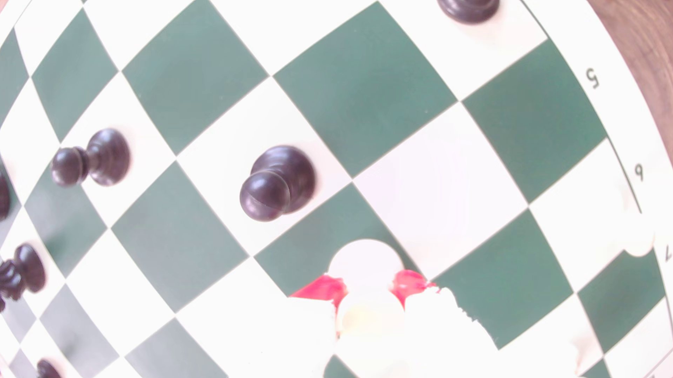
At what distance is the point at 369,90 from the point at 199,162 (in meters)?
0.051

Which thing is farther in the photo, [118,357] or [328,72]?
[118,357]

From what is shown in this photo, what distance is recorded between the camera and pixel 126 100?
0.385 feet

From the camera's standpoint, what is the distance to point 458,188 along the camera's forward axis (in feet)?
0.379

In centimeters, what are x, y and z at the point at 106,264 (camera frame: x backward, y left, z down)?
(-12.7, 7.9, 2.5)

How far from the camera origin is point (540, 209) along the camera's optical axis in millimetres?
115

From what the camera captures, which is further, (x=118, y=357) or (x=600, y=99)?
(x=118, y=357)

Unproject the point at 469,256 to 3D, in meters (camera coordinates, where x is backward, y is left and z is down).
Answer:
(-0.118, -0.038, 0.019)

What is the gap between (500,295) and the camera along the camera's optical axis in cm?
12.0

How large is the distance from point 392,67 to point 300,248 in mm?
56

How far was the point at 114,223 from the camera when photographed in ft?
0.407

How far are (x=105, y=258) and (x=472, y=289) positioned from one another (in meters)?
0.120

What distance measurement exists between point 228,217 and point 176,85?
0.042 meters

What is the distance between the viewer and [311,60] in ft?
0.369

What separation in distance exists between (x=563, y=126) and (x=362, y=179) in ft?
0.201

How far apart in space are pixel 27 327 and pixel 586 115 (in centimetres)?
23.9

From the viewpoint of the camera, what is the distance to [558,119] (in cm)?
11.0

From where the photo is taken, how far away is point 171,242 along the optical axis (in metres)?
0.123

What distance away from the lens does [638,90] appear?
106mm

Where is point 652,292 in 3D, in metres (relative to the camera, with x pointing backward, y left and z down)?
(-0.116, -0.118, 0.038)
